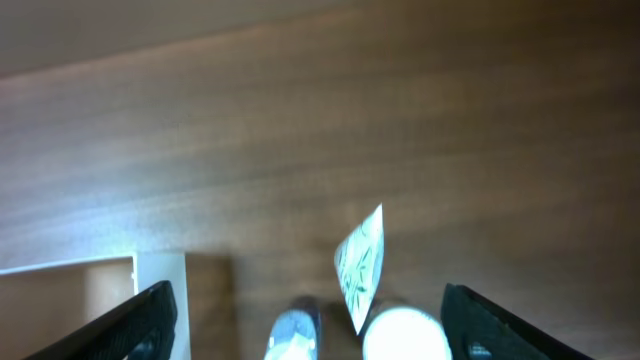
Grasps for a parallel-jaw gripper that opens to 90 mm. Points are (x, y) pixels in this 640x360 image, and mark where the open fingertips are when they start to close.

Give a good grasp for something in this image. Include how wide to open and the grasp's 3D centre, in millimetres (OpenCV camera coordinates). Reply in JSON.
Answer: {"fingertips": [[335, 260], [391, 271]], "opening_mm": 42, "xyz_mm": [35, 66, 244]}

